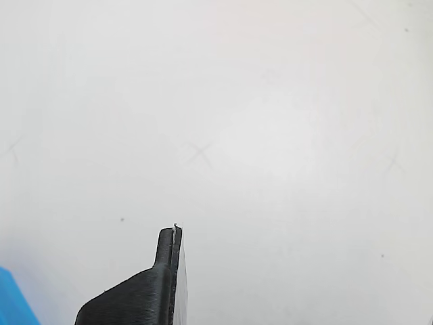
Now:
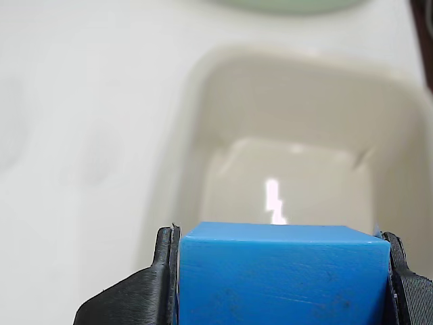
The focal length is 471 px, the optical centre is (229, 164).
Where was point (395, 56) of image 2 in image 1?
out of view
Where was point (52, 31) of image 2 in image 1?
out of view
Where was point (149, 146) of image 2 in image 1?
out of view
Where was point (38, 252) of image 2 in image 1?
out of view
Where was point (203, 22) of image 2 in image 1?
out of view
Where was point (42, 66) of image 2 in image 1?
out of view
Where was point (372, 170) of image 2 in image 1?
out of view
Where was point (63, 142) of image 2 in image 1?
out of view
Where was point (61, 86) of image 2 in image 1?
out of view
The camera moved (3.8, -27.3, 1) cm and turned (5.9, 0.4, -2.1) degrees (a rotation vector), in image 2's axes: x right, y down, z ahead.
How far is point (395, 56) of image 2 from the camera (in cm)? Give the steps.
Same point in image 1: out of view, so can't triangulate
Estimated depth: about 49.9 cm
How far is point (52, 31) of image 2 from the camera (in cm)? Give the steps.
Same point in image 1: out of view, so can't triangulate
Estimated depth: about 48.0 cm
